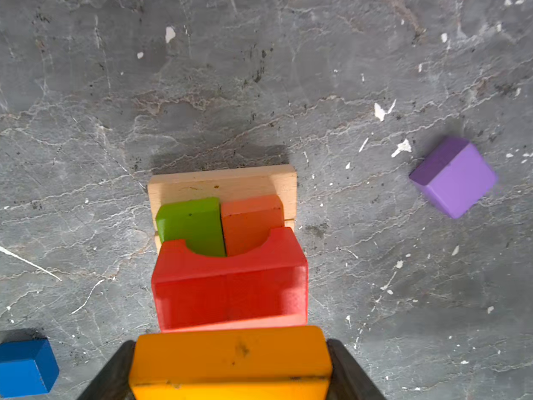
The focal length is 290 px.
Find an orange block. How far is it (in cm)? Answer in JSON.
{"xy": [254, 215], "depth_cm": 13.3}
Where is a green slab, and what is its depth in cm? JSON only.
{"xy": [189, 220], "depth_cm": 13.3}
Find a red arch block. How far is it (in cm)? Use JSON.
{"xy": [246, 290], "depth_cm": 11.0}
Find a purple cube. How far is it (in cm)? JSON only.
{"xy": [453, 178], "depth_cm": 15.0}
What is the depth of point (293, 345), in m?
0.085
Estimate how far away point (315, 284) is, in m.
0.186
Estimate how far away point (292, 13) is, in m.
0.133
